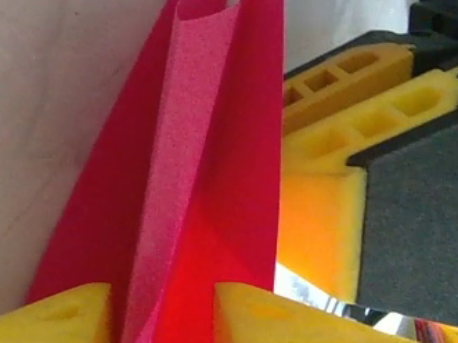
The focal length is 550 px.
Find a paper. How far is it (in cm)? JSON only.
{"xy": [173, 208], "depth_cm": 9.4}
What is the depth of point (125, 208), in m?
0.106
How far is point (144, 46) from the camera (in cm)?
11.3
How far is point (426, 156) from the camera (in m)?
0.110
